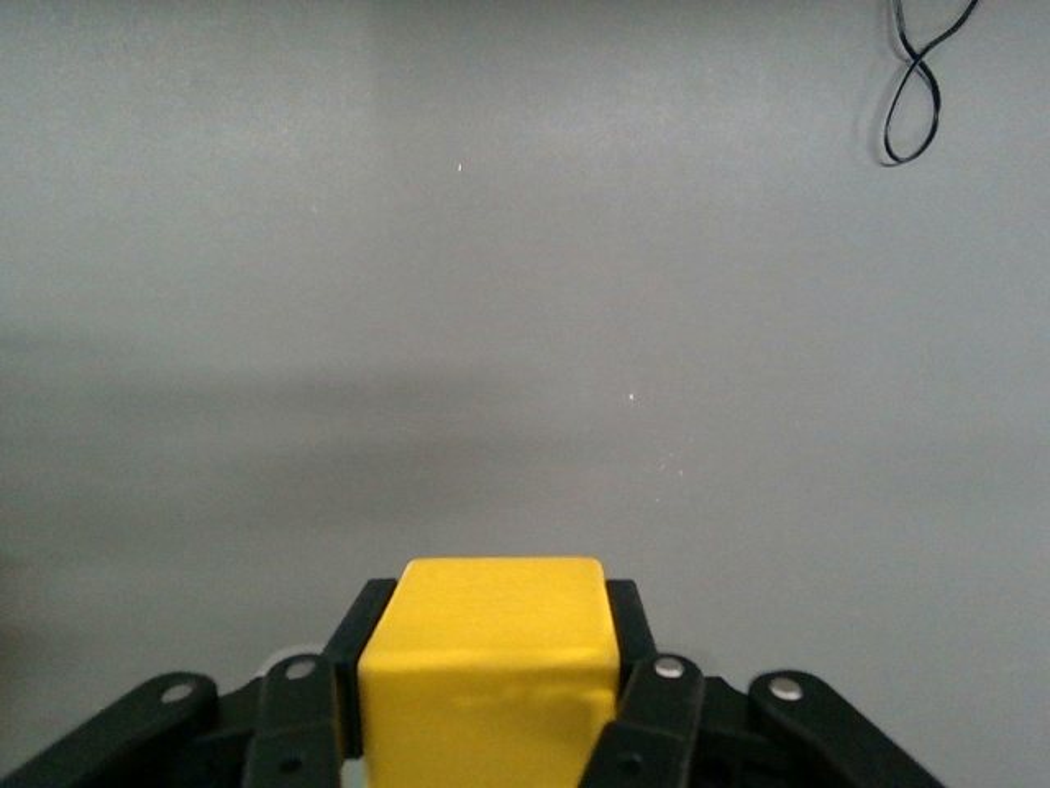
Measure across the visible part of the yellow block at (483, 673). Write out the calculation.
Actual size ≈ 4.7 cm
Edges: (358, 673), (617, 673)
Size in the image = 617 - 358 = 259 px
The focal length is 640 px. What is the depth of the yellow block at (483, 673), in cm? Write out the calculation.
Distance = focal length × actual size / size in the image = 640 × 4.7 / 259 = 11.6 cm
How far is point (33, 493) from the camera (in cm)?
58.3
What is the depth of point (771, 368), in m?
0.541
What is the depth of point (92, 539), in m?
0.596
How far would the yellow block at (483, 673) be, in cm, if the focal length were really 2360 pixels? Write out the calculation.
Distance = focal length × actual size / size in the image = 2360 × 4.7 / 259 = 42.8 cm
